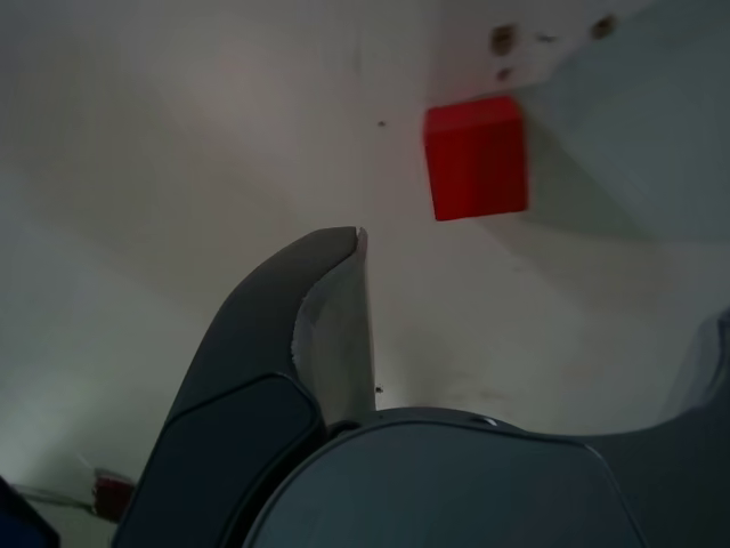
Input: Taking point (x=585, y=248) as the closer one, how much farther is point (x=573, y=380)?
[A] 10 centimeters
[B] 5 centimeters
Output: B
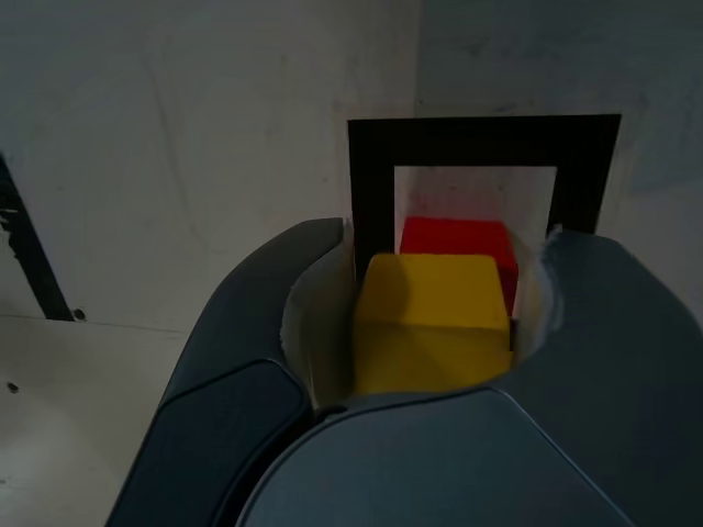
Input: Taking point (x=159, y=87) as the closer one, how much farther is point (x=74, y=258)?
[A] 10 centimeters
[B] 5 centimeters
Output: B
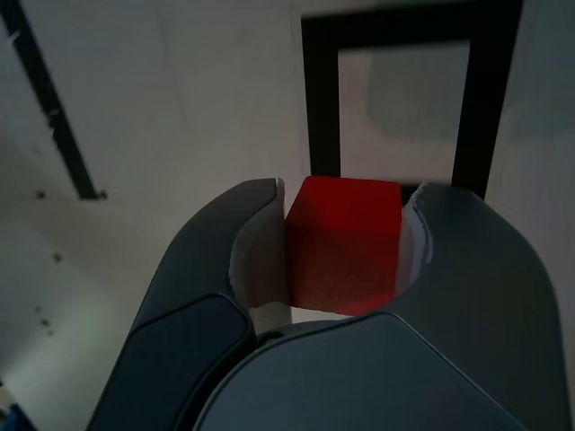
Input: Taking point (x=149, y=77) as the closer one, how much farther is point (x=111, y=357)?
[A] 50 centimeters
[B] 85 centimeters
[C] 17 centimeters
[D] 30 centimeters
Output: C
